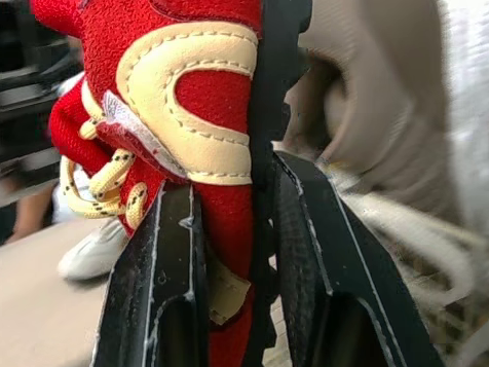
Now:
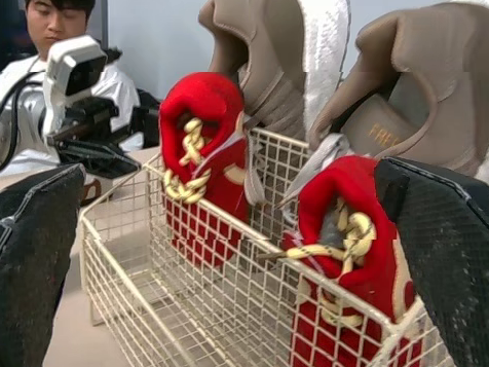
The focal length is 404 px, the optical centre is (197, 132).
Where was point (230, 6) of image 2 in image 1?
hidden
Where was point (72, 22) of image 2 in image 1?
hidden
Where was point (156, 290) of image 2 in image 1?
out of view
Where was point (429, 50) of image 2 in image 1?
out of view
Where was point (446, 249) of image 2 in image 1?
on the gripper
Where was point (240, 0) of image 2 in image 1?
out of view
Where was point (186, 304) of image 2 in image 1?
out of view
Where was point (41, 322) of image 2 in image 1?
on the gripper
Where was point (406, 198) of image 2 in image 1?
on the gripper
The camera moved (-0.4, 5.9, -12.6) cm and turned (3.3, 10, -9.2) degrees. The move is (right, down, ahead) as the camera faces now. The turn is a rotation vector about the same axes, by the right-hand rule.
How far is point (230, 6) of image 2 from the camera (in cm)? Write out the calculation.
Match in image 1: hidden, so can't triangulate
Estimated depth ≈ 31.5 cm
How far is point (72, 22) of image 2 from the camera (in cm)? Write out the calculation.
Match in image 1: hidden, so can't triangulate
Estimated depth ≈ 97.6 cm
